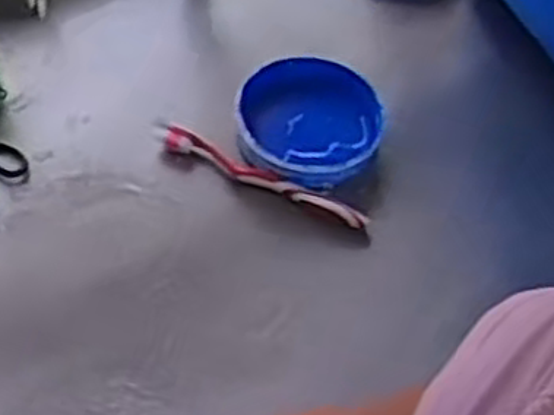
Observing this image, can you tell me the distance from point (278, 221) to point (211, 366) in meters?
0.14

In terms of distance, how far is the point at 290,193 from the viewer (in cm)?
78.4

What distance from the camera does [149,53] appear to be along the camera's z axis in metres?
0.99

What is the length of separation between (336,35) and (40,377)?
0.51m

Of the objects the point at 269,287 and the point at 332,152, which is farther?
the point at 332,152

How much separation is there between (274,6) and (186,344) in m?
0.43

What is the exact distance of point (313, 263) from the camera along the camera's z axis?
2.462 feet

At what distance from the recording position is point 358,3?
101.6 cm

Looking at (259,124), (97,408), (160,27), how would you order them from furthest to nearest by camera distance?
1. (160,27)
2. (259,124)
3. (97,408)

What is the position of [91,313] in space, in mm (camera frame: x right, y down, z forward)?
(-136, 78, 710)

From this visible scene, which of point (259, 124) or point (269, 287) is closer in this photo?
point (269, 287)

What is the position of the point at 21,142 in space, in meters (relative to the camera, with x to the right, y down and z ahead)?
(-0.214, -0.054, 0.808)

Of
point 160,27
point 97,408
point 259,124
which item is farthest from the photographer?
point 160,27

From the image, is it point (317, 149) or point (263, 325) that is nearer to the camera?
point (263, 325)

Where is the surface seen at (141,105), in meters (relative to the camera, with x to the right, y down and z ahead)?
(-0.140, -0.104, 0.998)

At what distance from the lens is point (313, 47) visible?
1.03m

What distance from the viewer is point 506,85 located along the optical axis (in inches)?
33.14

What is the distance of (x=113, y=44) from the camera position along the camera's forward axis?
3.187 feet

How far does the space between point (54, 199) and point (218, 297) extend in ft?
0.52

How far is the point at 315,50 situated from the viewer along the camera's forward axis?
103.1cm

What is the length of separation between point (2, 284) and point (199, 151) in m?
0.20

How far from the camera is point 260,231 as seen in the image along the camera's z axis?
76.7 cm

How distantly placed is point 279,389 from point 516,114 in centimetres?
31.4
